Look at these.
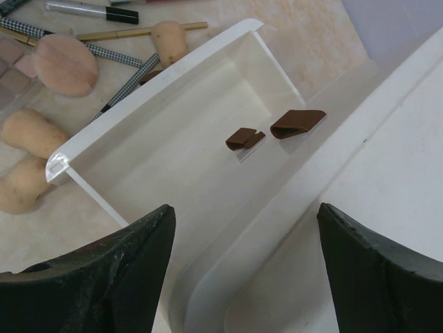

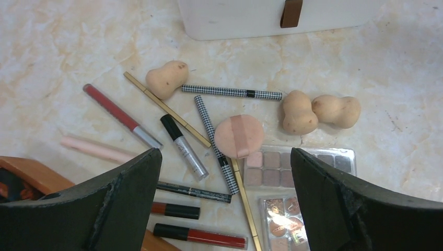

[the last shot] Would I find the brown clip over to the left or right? right
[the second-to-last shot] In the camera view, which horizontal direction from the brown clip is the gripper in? left
